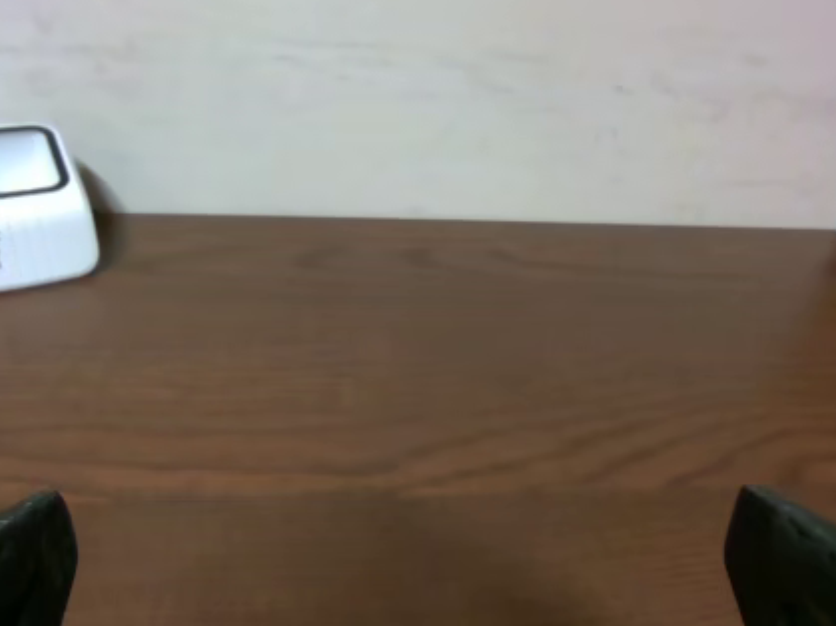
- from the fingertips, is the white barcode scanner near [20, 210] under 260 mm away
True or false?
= false
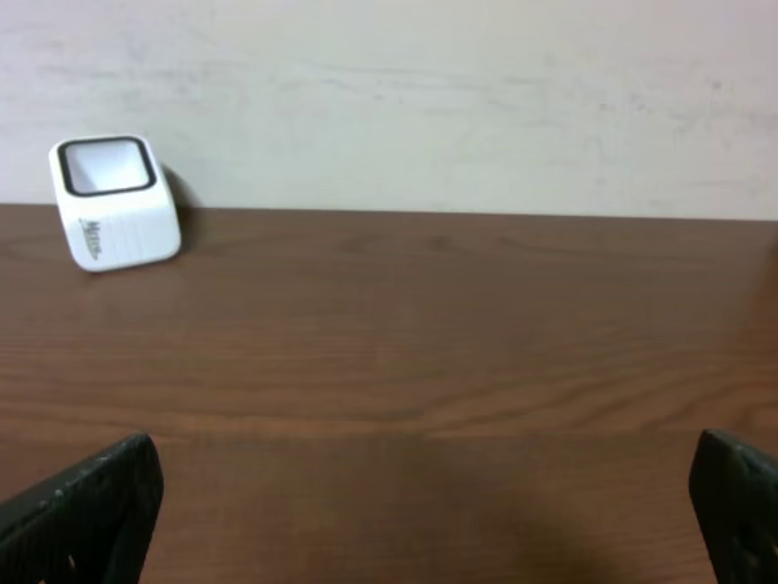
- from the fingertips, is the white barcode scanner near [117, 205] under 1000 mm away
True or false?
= true
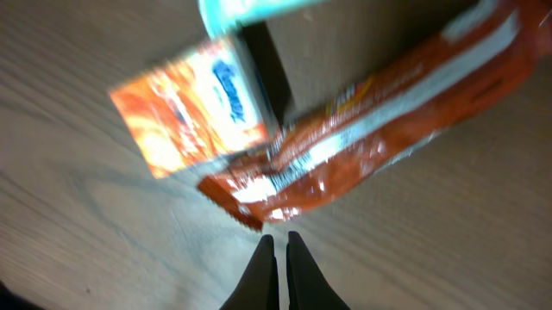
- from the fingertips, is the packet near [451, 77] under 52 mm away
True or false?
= false
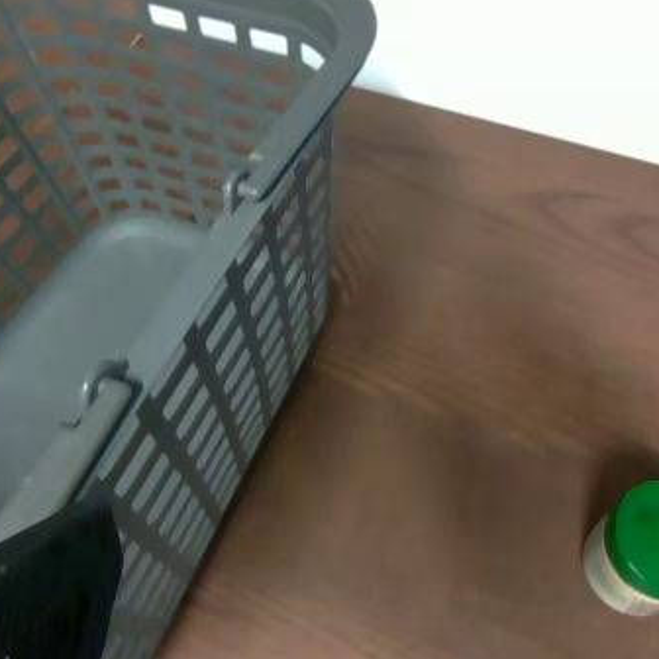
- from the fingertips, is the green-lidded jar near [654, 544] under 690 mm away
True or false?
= true
